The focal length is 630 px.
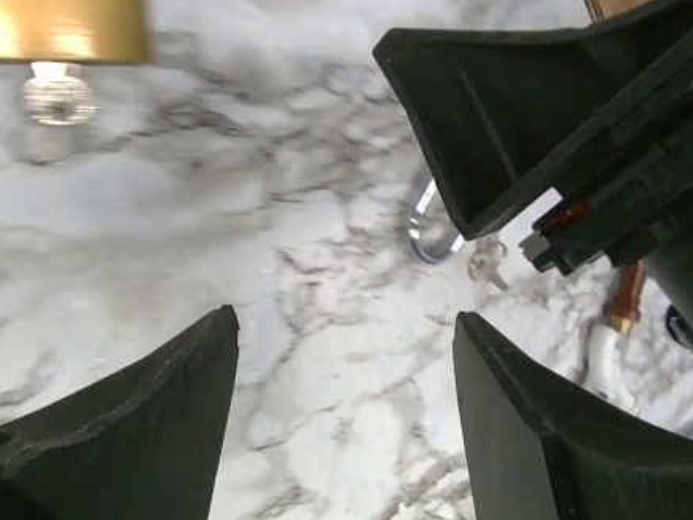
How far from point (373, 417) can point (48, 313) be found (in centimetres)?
18.9

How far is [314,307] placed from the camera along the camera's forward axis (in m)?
0.316

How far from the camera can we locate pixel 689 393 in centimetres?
65.6

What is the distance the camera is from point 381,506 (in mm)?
380

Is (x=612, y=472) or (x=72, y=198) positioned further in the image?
(x=72, y=198)

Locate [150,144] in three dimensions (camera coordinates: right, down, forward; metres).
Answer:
(-0.077, -0.046, 0.248)

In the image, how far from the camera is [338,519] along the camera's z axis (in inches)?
14.13

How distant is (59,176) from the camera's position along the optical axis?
9.05 inches

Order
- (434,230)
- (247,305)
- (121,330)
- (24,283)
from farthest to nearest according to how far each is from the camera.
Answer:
(434,230) > (247,305) > (121,330) > (24,283)

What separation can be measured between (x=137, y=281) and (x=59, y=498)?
0.201 metres

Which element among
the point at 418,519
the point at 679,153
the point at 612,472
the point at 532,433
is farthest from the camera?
the point at 418,519

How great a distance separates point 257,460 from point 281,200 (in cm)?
13.0

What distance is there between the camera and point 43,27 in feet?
0.663

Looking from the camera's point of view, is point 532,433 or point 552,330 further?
point 552,330

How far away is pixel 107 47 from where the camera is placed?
21.5 cm

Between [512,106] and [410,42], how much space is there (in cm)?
4.4

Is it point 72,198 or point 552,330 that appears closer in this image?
point 72,198

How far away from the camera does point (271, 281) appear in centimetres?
29.6

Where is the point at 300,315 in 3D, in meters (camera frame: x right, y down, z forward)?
(-0.023, 0.027, 0.311)

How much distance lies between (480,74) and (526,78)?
16mm

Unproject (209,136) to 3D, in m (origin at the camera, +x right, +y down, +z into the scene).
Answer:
(-0.057, -0.052, 0.262)

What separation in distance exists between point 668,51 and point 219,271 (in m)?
0.198

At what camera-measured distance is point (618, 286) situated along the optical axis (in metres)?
0.495
